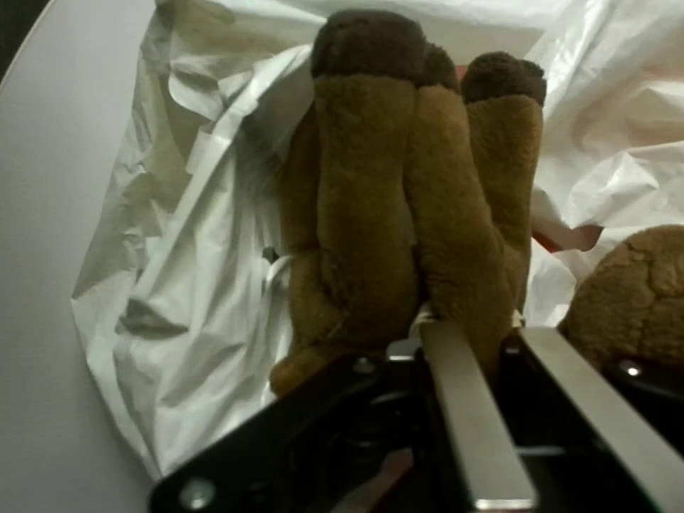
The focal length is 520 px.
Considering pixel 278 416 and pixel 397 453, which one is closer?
pixel 278 416

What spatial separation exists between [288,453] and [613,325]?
0.08m

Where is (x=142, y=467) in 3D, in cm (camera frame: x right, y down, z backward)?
(-15.1, 16.0, -40.3)

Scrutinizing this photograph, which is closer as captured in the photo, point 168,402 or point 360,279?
point 360,279

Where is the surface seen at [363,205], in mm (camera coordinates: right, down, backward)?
(5, -12, -125)

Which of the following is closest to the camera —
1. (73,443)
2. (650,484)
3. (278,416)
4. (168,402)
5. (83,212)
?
(650,484)

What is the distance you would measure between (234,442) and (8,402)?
14.65 inches

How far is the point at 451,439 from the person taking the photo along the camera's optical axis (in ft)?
0.28

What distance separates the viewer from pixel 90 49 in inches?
11.05

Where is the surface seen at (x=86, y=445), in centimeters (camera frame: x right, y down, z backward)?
(-19.0, 14.1, -39.8)

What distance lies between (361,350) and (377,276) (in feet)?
0.07

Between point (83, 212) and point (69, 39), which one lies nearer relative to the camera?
point (69, 39)

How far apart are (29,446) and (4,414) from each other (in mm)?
32

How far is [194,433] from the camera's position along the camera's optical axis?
0.24 meters

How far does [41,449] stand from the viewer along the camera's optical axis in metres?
0.40

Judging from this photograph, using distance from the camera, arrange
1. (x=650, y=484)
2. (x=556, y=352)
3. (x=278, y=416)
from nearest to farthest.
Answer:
(x=650, y=484) < (x=278, y=416) < (x=556, y=352)

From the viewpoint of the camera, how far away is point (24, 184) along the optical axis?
0.31 m

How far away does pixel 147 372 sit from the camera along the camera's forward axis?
0.769 ft

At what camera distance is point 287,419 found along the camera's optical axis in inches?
3.90

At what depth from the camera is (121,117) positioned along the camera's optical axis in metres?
0.29

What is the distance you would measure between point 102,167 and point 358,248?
9.13 inches

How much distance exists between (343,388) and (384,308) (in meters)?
0.03

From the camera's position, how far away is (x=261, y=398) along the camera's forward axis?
251mm
